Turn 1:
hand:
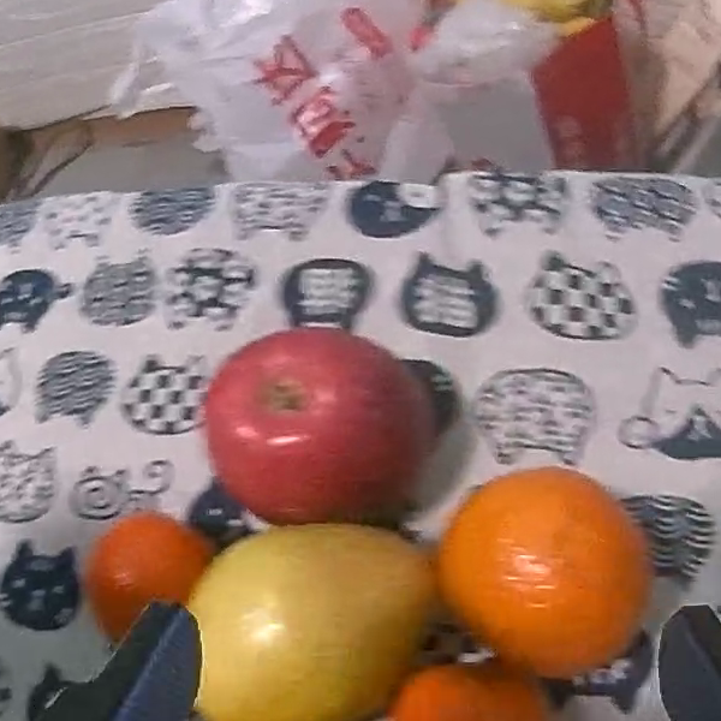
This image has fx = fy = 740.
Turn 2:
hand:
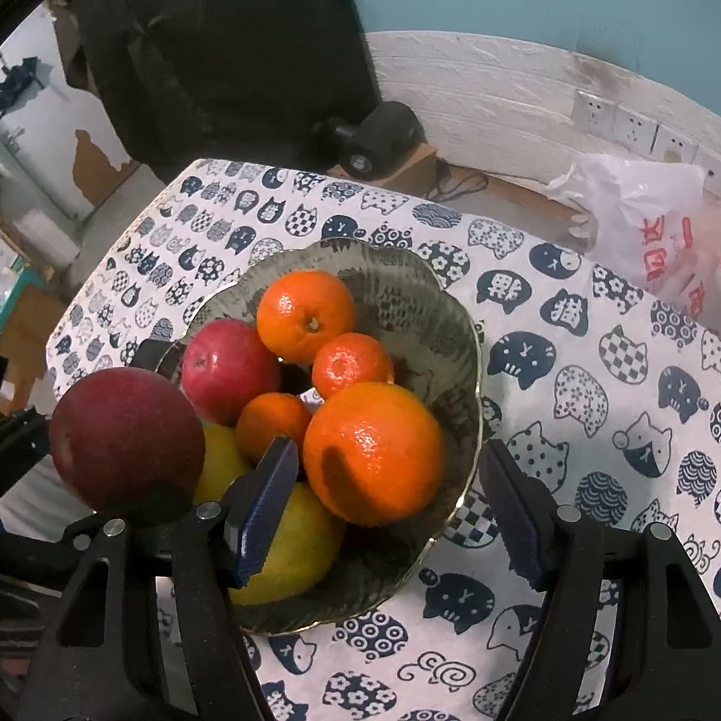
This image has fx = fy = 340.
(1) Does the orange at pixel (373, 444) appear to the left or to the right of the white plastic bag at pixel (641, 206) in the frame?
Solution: left
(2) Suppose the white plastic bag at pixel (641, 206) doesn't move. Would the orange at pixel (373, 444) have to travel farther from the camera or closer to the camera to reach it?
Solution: farther
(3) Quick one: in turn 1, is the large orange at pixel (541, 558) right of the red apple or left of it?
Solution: right
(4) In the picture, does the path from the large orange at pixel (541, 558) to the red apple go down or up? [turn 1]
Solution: up
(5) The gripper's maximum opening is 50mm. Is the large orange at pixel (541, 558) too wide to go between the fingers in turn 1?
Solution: yes
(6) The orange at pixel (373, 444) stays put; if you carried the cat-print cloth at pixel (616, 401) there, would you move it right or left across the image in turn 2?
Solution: left
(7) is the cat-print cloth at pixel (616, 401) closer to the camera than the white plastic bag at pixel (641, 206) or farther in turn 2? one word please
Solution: closer
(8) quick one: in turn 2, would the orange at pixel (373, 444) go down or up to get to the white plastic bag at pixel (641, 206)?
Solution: up
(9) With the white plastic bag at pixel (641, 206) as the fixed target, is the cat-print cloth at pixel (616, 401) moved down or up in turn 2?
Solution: up
